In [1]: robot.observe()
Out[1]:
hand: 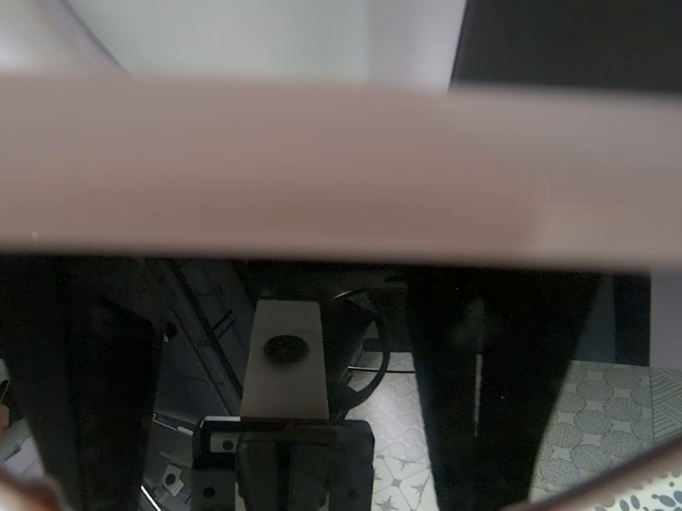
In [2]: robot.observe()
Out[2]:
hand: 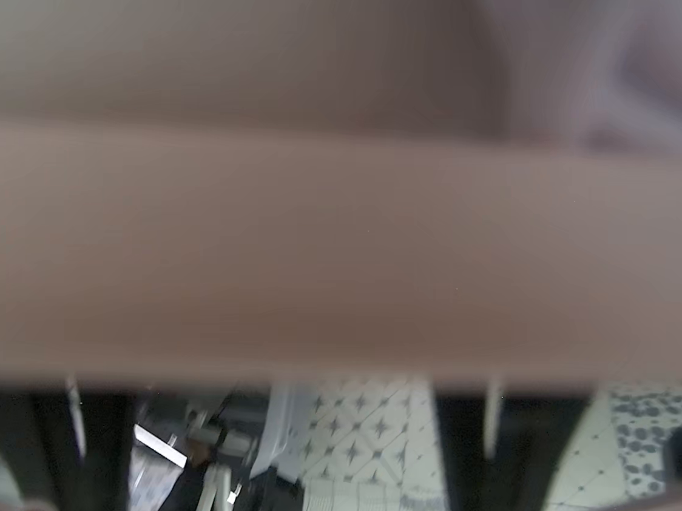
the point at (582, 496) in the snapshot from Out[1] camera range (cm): 6.9
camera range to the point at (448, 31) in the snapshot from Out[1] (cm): 16.0
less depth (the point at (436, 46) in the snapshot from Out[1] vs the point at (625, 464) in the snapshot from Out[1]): point at (625, 464) in the snapshot from Out[1]
